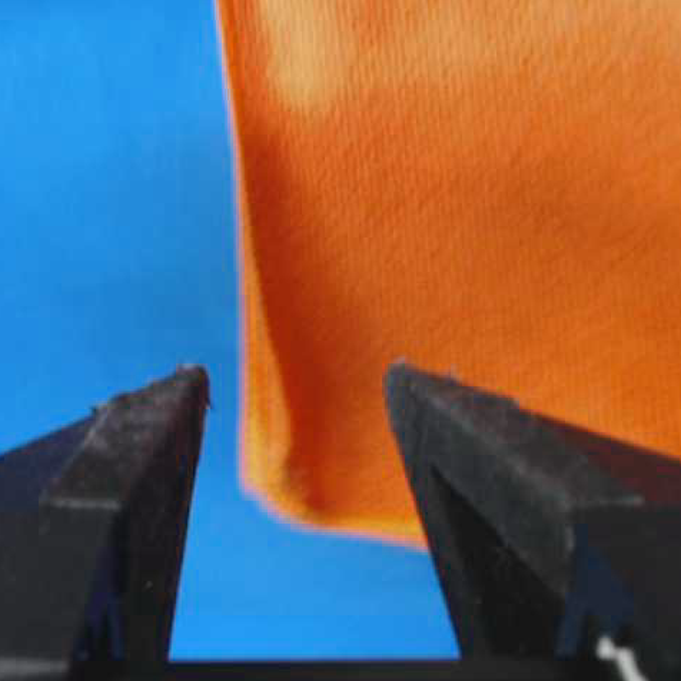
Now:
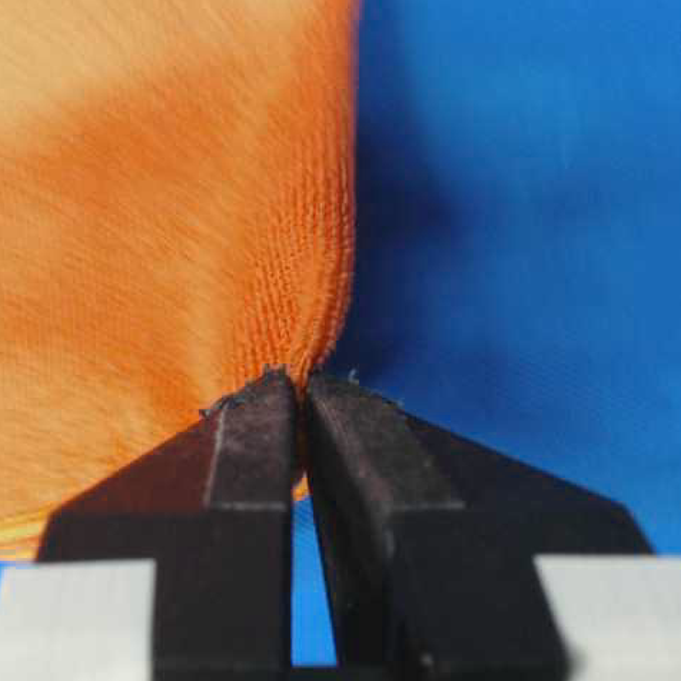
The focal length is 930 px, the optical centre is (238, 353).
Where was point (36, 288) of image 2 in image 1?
[466, 290]
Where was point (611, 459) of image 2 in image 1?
out of view
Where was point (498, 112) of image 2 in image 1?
out of view
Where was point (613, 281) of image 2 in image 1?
out of view
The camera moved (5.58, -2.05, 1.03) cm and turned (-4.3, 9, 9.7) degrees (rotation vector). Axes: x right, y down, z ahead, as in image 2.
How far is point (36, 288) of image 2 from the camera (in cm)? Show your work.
Same point in image 1: (466, 290)
Lens distortion: small
Corrected for the turn = (466, 290) rotated by (4.3, -9, -9.7) degrees = (298, 197)
Shift in x = 298 - 36 = 262 px
Pixels from centre = 298 - 238 = 60 px
Depth = (focal length * move right - pixels from centre * move ahead) / shift = (930 * 5.58 - 60 * 1.03) / 262 = (5189.4 - 61.8) / 262 = 5127.6 / 262 = 19.6 cm
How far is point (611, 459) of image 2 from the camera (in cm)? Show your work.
Same point in image 1: out of view, so can't triangulate
Depth ≈ 19.3 cm
